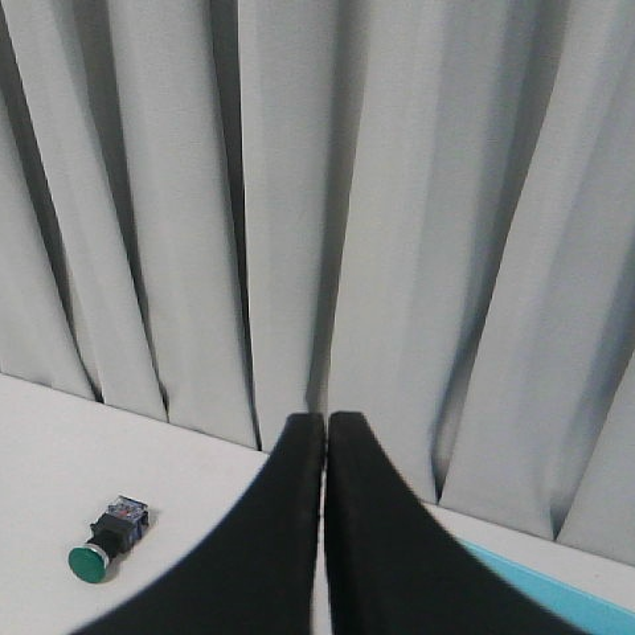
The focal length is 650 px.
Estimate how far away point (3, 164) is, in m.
0.637
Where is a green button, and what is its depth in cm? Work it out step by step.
Pixel: (85, 562)
Edges: (69, 555), (104, 572)
Size in pixels = √((104 − 69)² + (572 − 555)²) = 39 px
Real size ≈ 3.5 cm
Distance from the camera = focal length × real size ÷ size in pixels = 650 × 3.5 ÷ 39 = 58.3 cm
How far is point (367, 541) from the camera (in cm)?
7.4
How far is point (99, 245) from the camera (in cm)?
63.6
